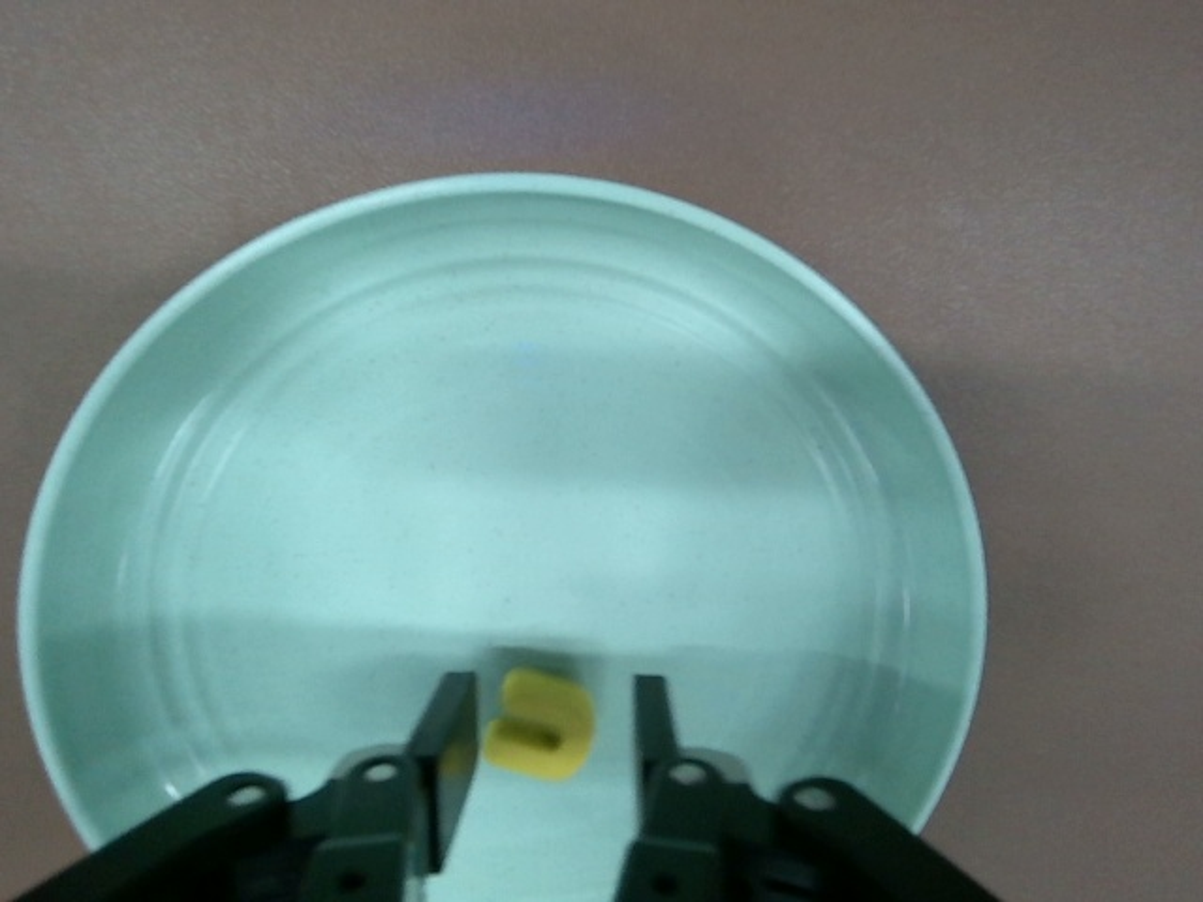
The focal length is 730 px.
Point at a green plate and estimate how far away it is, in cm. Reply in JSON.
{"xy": [228, 472], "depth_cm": 15.4}
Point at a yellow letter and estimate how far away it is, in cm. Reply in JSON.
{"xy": [540, 722], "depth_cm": 16.6}
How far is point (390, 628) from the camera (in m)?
0.17
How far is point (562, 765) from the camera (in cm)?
16.5
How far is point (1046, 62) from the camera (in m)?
0.16
